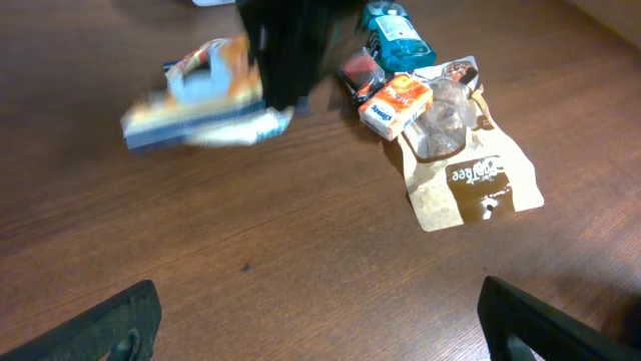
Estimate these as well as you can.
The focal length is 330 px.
the small orange packet less than 20 centimetres from the end effector fingertips
True or false?
Answer: False
